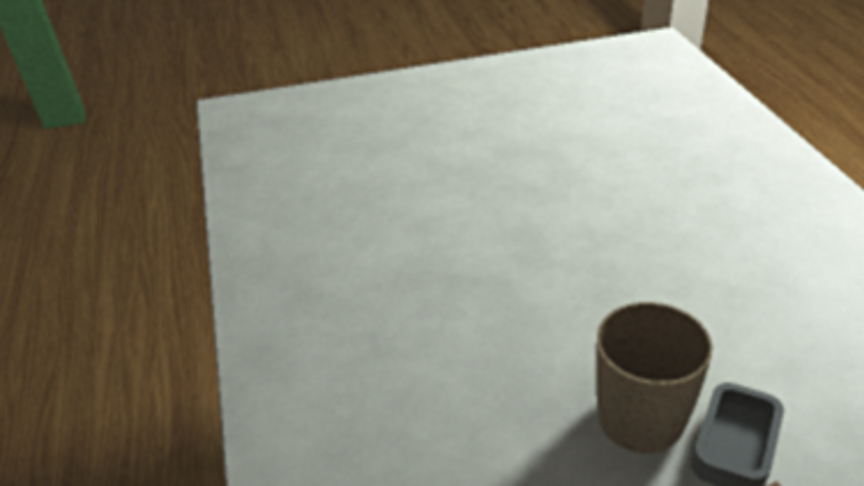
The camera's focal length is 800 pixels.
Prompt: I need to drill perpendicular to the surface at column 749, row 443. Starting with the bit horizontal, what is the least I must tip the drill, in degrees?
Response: 89

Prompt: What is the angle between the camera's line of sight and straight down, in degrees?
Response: 52

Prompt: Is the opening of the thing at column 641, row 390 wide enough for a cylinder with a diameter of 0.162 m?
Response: no

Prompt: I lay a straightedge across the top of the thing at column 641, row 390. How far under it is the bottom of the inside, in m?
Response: 0.100

